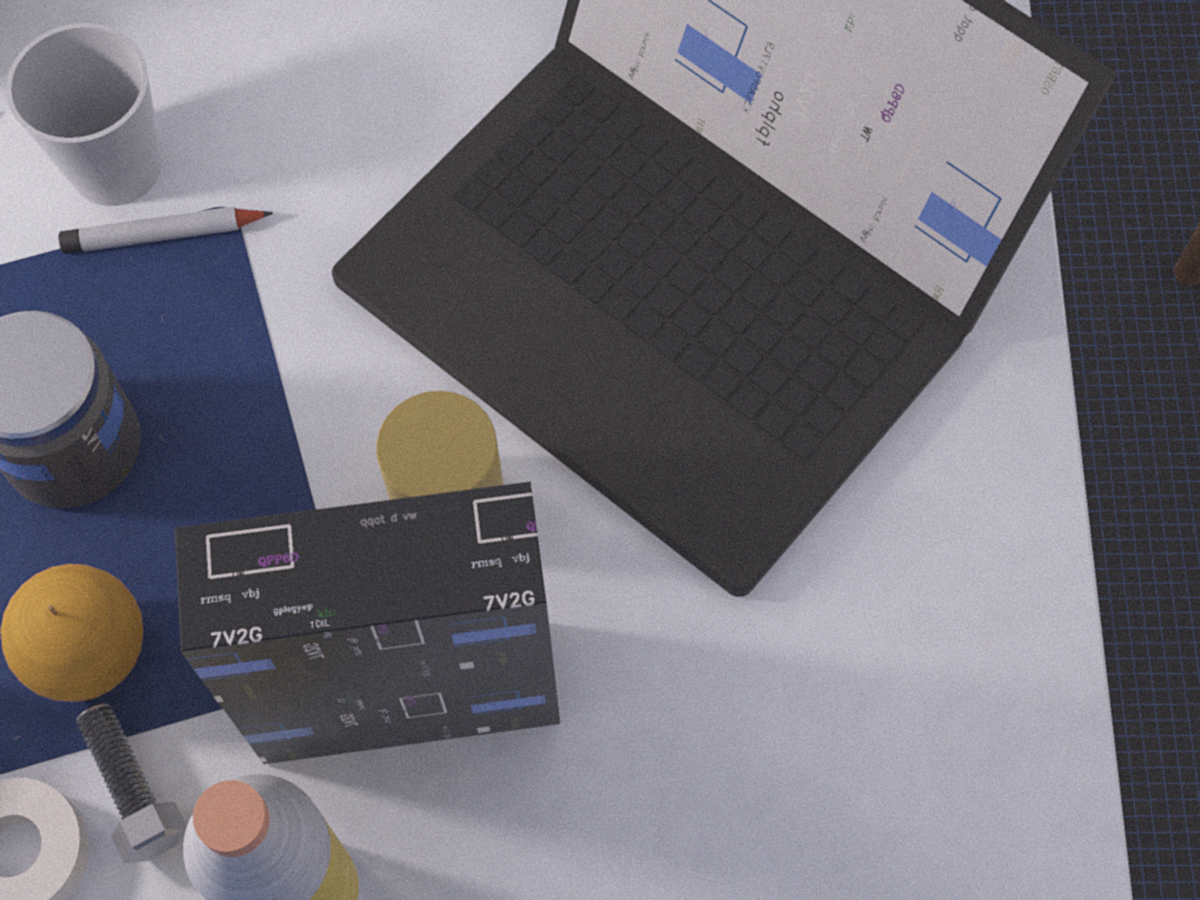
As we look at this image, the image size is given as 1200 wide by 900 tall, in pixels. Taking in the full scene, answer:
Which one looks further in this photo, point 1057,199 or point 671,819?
point 1057,199

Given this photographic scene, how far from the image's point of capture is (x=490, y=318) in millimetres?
1085

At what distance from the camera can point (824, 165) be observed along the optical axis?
1.08 m

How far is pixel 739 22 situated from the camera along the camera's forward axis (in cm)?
106.1

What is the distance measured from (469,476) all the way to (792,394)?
20.5 cm

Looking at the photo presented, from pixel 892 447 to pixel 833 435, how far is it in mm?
36

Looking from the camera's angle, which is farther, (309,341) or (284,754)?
(309,341)

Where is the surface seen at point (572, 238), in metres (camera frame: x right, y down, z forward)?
(-0.016, -0.124, 1.105)

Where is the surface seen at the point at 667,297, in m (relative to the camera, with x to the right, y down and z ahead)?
(0.039, -0.088, 1.088)

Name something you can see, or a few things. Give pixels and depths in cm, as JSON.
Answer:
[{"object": "cup", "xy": [86, 101], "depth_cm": 112.3}, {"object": "marker", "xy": [157, 229], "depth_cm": 110.8}]

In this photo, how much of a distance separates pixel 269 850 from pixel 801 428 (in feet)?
1.30

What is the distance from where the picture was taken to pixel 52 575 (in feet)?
3.20

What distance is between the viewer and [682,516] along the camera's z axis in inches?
40.80

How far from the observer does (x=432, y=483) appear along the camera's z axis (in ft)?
3.16

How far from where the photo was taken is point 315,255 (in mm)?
1116

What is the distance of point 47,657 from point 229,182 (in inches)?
12.81

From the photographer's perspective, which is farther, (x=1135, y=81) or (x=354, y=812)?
(x=1135, y=81)

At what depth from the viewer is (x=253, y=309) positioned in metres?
1.10
